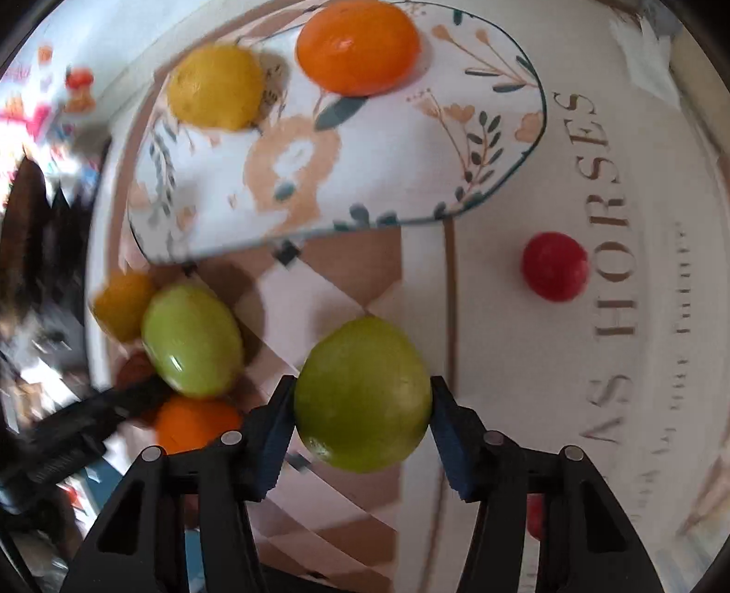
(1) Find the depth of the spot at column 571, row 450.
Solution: 5.9 cm
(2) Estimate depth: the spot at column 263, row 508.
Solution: 15.4 cm
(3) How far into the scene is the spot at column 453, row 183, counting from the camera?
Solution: 11.0 cm
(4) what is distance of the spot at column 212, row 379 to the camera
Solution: 12.3 cm
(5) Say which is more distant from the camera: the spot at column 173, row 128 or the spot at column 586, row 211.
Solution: the spot at column 173, row 128
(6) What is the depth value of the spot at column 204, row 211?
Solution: 15.8 cm
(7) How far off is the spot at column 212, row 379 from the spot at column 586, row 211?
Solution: 20.3 cm
